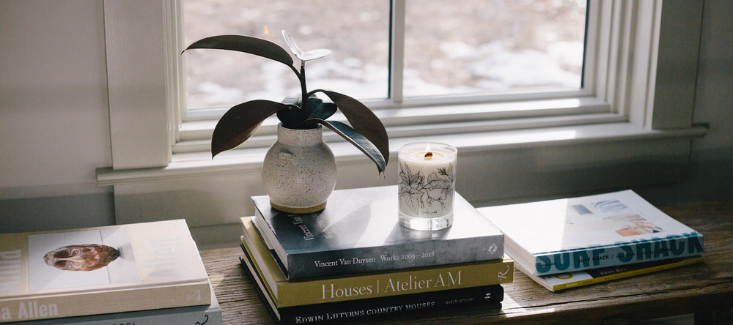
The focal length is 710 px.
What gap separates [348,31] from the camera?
1463 millimetres

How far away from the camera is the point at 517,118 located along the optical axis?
1541 mm

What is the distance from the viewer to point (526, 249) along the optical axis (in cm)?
112

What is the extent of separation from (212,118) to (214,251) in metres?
0.29

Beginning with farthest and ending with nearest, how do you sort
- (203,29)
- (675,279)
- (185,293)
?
(203,29)
(675,279)
(185,293)

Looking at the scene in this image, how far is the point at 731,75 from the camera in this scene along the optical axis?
155 centimetres

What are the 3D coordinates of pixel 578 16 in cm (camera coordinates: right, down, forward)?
(49, -33, 162)

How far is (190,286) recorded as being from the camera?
91 cm

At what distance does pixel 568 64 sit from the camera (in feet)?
5.42

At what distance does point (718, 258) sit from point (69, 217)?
3.67 feet

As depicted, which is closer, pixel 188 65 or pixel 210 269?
pixel 210 269

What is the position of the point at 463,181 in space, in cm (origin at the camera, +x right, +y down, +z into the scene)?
(20, 4, 144)

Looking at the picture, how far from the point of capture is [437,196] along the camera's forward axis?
1027 mm

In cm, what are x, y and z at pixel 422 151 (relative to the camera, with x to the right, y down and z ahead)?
(8, -2, 107)

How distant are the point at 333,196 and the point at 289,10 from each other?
1.48 ft

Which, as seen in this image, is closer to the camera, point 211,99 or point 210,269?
point 210,269

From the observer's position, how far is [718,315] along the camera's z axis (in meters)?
1.14

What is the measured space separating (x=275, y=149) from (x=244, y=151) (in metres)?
0.31

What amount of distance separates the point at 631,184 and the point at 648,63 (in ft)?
0.88

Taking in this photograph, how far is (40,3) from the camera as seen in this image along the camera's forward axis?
3.65 feet

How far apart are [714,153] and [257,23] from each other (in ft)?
3.48

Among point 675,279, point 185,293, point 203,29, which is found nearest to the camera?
point 185,293
